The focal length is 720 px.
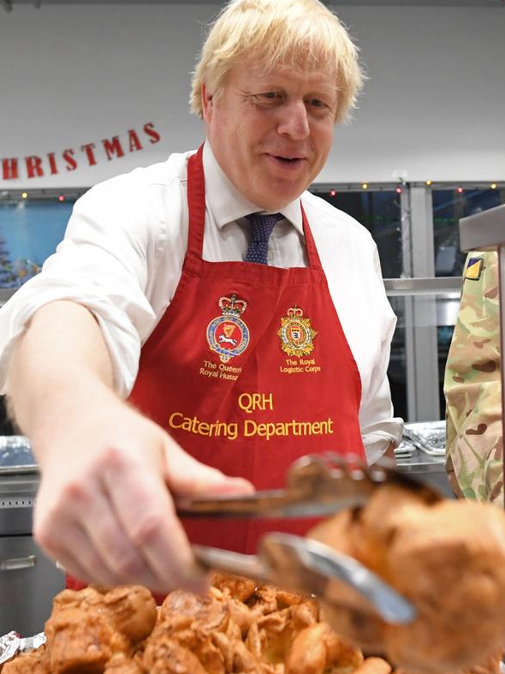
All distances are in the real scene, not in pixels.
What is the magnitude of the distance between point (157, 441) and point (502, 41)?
16.1 ft

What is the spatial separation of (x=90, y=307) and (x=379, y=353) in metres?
0.99

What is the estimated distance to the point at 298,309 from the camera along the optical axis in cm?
171

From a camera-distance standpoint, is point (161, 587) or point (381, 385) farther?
point (381, 385)

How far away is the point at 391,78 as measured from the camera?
4675 mm

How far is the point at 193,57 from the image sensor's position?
453 centimetres

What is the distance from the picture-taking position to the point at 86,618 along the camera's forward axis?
858 millimetres

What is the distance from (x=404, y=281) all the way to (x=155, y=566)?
5.52 feet

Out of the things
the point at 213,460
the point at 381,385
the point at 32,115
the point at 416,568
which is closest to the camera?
the point at 416,568

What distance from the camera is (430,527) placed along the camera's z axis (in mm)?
492

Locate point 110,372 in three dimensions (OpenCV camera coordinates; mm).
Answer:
(-195, 48, 991)

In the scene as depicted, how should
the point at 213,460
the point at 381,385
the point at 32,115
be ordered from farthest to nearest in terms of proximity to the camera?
the point at 32,115, the point at 381,385, the point at 213,460

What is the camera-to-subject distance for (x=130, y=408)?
2.19ft

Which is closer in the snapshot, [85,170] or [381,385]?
[381,385]

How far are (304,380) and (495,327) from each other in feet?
1.50

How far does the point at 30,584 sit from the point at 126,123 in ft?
9.50

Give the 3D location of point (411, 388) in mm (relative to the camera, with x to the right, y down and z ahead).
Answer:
(1030, 333, 4674)

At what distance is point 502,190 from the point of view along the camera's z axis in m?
4.79

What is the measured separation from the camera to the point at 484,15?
15.4 feet

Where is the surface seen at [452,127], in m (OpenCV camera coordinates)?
(1.30, -1.37, 4.72)

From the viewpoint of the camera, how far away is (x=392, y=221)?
472 centimetres

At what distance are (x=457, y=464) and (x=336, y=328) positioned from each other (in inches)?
16.8

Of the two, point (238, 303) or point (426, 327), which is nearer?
point (238, 303)
